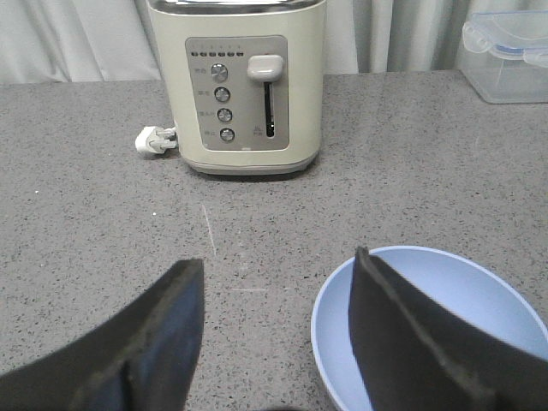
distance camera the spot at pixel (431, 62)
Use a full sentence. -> From the lens, the spot at pixel (431, 62) is about 24.8in away.
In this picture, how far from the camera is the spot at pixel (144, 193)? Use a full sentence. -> Relative to the camera, the spot at pixel (144, 193) sits at a depth of 17.0in.
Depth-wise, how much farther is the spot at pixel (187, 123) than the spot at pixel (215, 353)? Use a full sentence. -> With the spot at pixel (215, 353) set to zero depth, the spot at pixel (187, 123) sits at 3.9in.
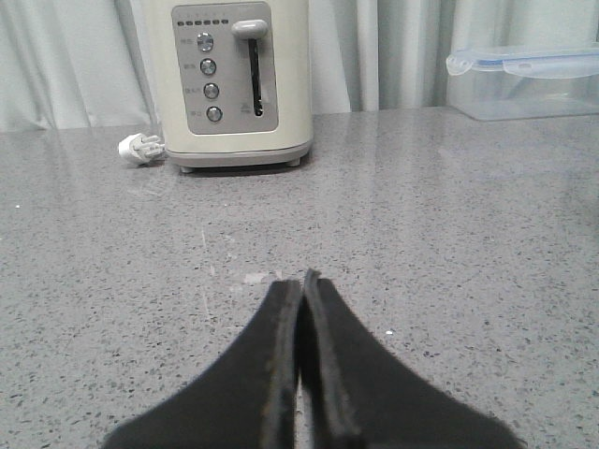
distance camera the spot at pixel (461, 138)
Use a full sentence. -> From the lens, the spot at pixel (461, 138) is about 20.7in away.
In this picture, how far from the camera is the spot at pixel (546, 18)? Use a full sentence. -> Relative to the camera, the spot at pixel (546, 18) sits at a depth of 25.9in.
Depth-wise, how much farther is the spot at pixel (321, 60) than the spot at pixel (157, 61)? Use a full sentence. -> With the spot at pixel (157, 61) set to zero depth, the spot at pixel (321, 60) sits at 9.6in.
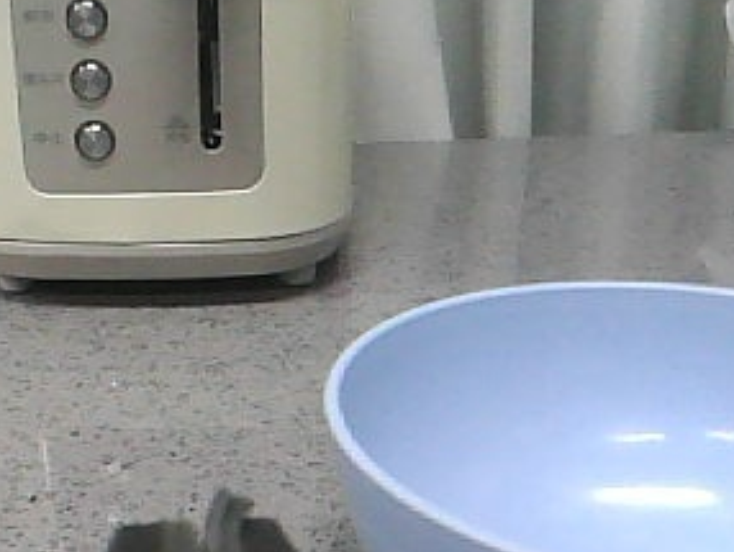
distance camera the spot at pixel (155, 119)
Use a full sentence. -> From the lens, the spot at pixel (155, 119) is about 16.6in away.
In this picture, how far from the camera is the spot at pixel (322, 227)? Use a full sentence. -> Relative to the camera, the spot at pixel (322, 227) sits at a depth of 17.9in.
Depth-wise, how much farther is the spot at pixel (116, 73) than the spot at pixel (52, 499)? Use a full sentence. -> With the spot at pixel (52, 499) set to zero depth, the spot at pixel (116, 73) sits at 3.8in.
